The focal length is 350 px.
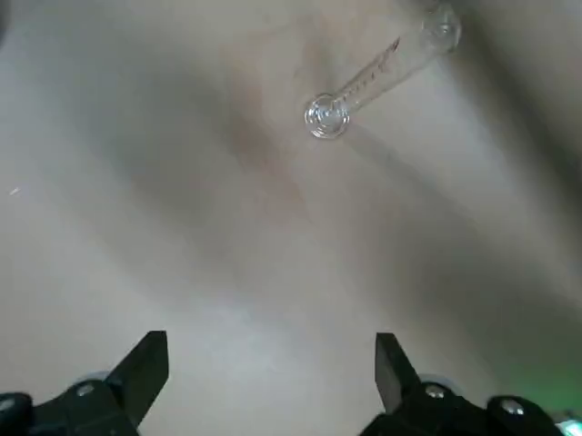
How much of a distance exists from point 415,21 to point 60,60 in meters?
0.46

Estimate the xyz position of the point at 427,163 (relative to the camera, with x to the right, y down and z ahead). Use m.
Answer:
(0.197, -0.086, 0.512)

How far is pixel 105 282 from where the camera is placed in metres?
0.42

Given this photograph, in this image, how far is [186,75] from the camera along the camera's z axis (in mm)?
431

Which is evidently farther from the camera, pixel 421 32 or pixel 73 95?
pixel 73 95

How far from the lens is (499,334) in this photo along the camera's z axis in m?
0.56

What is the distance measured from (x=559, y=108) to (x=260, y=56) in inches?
19.03

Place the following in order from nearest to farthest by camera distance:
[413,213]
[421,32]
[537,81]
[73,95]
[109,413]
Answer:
1. [109,413]
2. [421,32]
3. [73,95]
4. [413,213]
5. [537,81]

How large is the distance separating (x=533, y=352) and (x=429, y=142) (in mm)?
390

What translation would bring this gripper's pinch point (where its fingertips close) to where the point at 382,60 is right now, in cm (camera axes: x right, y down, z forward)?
(8.1, -18.3, 12.9)

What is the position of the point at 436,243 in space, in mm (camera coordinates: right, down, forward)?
(214, 31, 522)

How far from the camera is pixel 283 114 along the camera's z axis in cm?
46.0

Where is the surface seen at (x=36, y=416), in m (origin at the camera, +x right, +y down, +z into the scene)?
(-0.069, 0.052, 0.094)

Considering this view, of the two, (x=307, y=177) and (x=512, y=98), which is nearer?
(x=307, y=177)

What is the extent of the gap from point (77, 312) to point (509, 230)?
2.032 feet

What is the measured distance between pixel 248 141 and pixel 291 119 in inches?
2.51

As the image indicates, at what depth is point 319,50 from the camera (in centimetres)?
46.7

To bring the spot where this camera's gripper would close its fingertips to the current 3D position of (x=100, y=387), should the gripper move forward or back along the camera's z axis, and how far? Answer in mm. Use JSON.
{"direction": "back", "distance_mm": 57}

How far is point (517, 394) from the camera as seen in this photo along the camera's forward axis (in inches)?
22.48

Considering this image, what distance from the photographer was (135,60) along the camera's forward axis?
417 millimetres

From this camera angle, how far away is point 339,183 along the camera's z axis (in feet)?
1.58

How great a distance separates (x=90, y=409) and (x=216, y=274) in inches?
14.44

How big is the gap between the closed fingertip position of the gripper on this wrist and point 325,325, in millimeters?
349

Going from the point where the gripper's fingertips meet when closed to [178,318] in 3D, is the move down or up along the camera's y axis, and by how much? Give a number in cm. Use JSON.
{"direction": "down", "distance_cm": 7.0}

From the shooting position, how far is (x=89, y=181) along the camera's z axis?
0.41 m

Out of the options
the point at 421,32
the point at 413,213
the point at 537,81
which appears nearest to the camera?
the point at 421,32

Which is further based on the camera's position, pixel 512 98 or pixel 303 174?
pixel 512 98
